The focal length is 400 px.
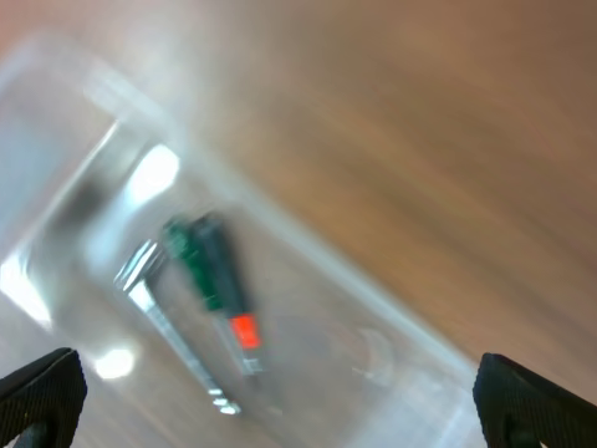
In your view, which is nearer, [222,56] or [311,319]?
[311,319]

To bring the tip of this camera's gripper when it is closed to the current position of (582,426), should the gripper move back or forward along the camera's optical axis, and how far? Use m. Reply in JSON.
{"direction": "back", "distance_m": 0.030}

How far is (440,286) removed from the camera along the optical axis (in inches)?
11.79

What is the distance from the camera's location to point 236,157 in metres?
0.315

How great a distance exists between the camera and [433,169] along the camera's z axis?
0.310 meters

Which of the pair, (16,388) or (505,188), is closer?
(16,388)

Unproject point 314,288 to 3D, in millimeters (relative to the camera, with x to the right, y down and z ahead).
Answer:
(11, 48, 301)

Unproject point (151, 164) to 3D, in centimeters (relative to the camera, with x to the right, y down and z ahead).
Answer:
(-11.8, -4.7, 31.6)

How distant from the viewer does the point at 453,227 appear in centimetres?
30.4

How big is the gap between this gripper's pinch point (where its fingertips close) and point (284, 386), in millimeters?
216

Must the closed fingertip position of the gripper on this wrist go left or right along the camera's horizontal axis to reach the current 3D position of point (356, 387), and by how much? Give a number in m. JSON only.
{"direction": "right", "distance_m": 0.046}

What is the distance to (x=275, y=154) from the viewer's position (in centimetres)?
31.4

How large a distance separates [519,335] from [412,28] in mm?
247

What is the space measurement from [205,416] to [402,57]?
1.023 ft

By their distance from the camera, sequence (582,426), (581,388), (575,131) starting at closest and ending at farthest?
(582,426)
(581,388)
(575,131)

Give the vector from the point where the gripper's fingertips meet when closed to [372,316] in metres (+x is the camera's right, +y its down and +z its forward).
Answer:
(0.059, 0.033, 0.203)

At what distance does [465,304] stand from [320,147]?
158 millimetres

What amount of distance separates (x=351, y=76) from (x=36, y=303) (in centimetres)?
30.5

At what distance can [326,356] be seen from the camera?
0.295 metres

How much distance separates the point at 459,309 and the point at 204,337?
18.8 cm

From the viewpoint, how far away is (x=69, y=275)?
0.306 meters

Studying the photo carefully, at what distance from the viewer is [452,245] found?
30.3 cm

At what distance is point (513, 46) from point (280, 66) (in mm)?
182

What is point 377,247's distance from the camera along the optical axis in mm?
304

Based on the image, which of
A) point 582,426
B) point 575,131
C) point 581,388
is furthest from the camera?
point 575,131

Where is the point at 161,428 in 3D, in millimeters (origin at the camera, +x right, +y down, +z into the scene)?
(-102, 151, 292)

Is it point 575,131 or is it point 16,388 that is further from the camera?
point 575,131
